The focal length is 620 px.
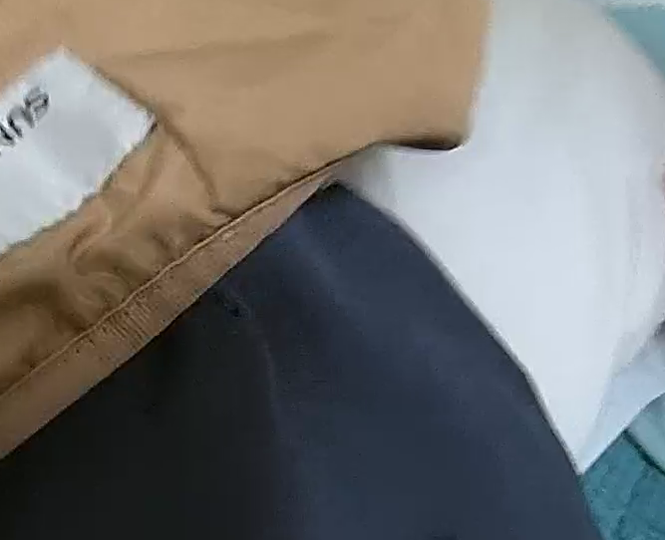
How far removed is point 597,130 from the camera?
170 millimetres

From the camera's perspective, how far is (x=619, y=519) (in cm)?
18.3

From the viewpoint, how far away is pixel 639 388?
219mm

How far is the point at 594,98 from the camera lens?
17.7 centimetres

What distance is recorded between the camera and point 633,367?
0.725 ft

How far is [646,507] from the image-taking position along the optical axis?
0.19 metres

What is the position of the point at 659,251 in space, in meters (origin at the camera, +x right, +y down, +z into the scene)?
(0.106, -0.011, 0.180)

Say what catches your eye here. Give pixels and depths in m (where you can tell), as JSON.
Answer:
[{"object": "navy sleeve", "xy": [291, 495]}, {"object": "white pillow", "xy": [540, 164], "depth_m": 0.152}]

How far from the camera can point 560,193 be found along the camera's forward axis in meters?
0.15

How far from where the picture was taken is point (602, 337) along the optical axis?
0.15 meters

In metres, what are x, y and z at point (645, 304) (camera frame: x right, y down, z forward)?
(0.097, 0.006, 0.172)
